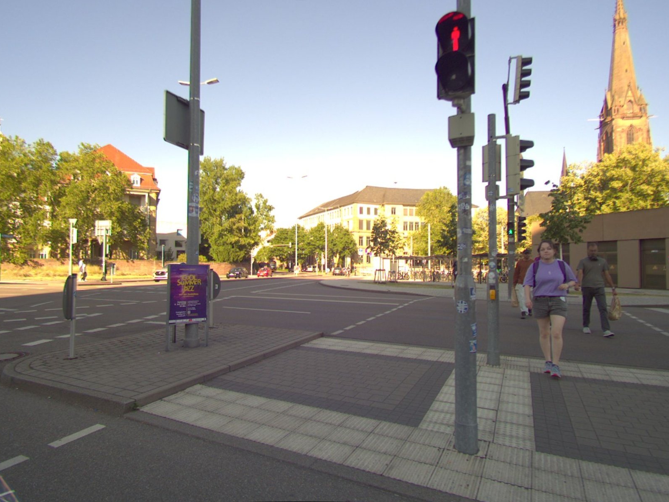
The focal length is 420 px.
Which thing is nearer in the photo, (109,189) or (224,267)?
(109,189)

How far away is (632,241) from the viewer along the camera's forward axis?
26214mm

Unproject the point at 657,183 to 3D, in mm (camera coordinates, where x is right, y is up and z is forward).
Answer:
(46699, 9492, 64395)

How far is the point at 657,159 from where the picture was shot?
68.8 m

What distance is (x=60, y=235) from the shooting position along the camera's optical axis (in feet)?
174

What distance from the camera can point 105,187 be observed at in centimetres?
5755

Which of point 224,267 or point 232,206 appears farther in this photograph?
point 232,206

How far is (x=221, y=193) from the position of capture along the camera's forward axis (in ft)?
257

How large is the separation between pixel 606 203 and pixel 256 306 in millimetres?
71757

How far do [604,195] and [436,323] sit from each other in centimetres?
7319

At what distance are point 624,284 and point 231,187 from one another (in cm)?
6459

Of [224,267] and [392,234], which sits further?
[224,267]

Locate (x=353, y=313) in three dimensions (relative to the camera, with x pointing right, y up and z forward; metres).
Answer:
(0.50, -1.67, 11.62)

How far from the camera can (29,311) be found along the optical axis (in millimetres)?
11693

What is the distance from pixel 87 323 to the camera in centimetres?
960

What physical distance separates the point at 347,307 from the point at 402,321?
299cm

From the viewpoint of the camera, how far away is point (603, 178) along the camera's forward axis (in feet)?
231

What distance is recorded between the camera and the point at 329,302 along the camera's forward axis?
568 inches

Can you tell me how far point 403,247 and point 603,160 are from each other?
49.2m

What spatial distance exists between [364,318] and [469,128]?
782 cm

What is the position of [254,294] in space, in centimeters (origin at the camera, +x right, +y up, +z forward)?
(-349, -185, 1804)

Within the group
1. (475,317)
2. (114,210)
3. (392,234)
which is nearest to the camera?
(475,317)

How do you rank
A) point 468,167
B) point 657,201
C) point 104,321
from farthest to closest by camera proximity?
1. point 657,201
2. point 104,321
3. point 468,167
